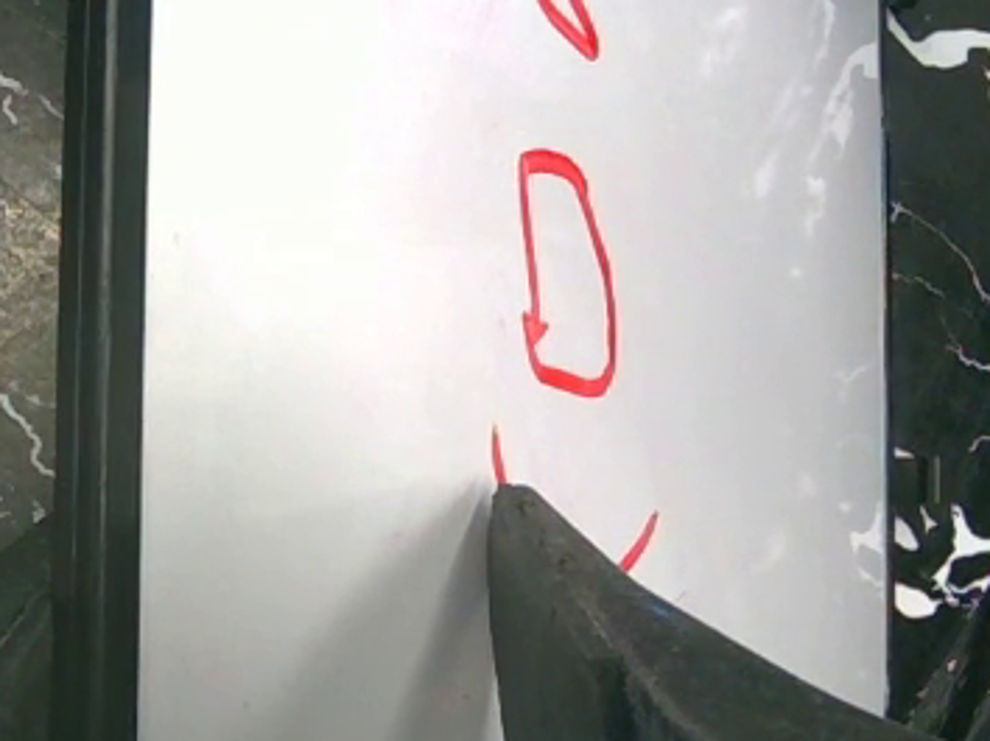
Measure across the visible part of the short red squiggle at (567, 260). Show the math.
Physical size: about 3.3 cm
Opposite edges: (566, 157), (570, 392)
Apparent size = sqrt((570 - 566)^2 + (392 - 157)^2) = 235 px
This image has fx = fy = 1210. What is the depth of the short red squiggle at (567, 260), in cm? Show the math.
Depth = focal length * physical size / apparent size = 1210 * 3.3 / 235 = 17.0 cm
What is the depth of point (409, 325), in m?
0.135
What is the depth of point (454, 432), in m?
0.142
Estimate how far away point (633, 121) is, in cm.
18.9
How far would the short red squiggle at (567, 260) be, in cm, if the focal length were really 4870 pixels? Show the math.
Depth = focal length * physical size / apparent size = 4870 * 3.3 / 235 = 68.4 cm
